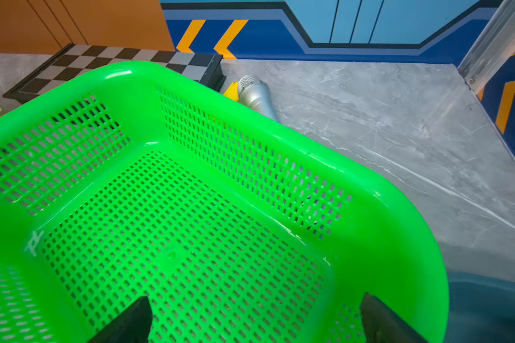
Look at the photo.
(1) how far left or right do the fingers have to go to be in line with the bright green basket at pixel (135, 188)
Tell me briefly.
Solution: About 0.158 m to the left.
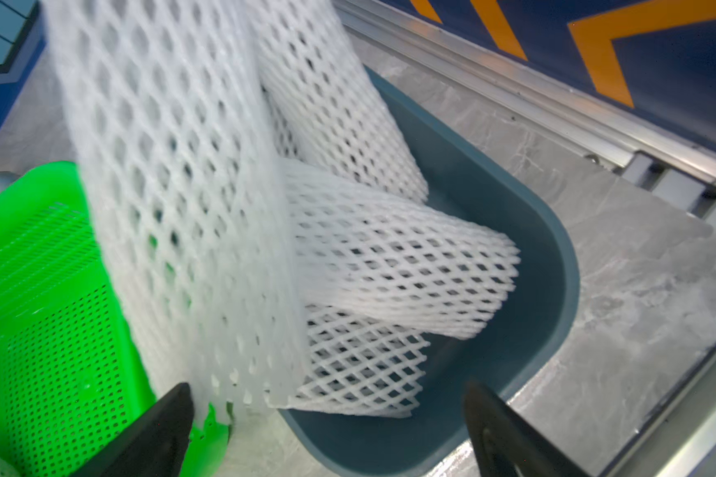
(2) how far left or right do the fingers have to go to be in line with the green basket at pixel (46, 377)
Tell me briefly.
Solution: About 0.311 m to the left.
